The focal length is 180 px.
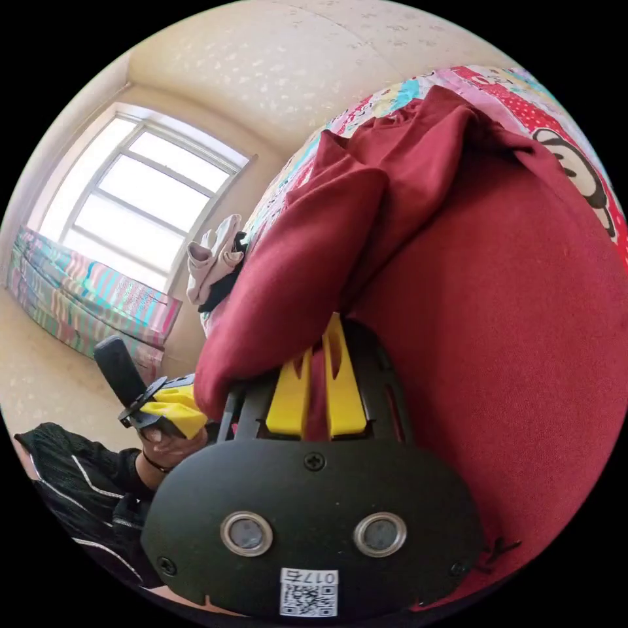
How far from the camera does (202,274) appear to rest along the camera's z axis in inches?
20.93

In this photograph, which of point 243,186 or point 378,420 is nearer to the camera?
point 378,420

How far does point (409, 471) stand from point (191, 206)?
204.3 cm

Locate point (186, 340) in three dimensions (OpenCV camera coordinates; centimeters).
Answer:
(-104.0, 15.5, 128.6)

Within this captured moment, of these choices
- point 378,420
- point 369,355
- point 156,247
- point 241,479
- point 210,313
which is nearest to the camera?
point 241,479

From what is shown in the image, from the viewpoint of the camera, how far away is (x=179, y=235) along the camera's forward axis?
128.0cm

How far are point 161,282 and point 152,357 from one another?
0.71 metres

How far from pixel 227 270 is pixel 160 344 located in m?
1.00

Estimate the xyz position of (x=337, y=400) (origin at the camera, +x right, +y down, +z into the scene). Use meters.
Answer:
(0.009, 0.031, 0.069)

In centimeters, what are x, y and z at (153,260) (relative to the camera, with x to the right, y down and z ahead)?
(-142.8, -54.4, 120.6)

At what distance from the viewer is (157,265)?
1.24 metres

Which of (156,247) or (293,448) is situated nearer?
(293,448)

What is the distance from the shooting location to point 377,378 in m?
0.08

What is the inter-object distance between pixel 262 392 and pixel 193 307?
1.56 metres

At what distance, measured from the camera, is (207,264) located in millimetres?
522

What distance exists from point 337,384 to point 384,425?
0.03 meters

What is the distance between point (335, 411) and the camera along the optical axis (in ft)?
0.21

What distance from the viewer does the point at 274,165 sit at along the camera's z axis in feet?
4.60

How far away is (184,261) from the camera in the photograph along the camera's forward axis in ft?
4.08

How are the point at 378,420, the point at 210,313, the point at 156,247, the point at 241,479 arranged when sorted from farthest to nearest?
the point at 156,247 → the point at 210,313 → the point at 378,420 → the point at 241,479

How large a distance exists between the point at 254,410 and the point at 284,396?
14mm

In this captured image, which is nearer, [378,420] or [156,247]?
[378,420]

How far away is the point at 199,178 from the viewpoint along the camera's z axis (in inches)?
49.88
